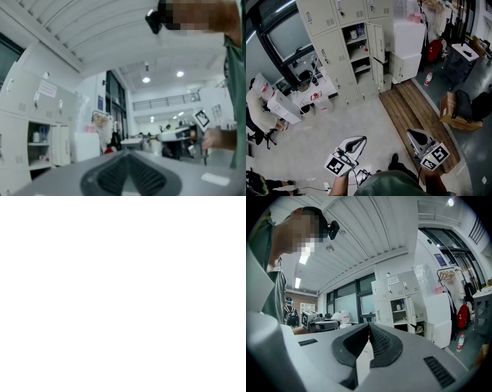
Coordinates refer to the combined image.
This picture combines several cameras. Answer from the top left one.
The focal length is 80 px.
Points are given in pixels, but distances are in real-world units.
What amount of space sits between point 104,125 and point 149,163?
7.363ft

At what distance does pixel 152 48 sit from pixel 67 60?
1.702 metres

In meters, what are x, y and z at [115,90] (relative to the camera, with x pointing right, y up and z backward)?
(-0.455, 0.477, -5.100)

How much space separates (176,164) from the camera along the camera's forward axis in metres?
0.049

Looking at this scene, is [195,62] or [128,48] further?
[195,62]

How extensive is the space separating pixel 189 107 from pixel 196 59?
3403mm

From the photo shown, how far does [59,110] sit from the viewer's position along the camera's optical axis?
2.837 ft

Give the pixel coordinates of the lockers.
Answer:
[33,140]

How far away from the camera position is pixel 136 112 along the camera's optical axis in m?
6.380

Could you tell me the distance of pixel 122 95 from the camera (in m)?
5.990

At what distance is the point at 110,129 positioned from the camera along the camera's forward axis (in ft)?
6.553

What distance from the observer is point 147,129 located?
5.960 meters

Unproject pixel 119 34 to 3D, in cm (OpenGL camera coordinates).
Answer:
(-7.7, 119.9, -140.9)

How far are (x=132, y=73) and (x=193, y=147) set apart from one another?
571.0 centimetres

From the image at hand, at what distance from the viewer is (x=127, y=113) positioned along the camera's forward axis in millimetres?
5734

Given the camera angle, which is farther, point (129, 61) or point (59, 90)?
point (129, 61)

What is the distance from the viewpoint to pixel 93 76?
8.204 feet

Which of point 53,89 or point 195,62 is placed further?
point 195,62
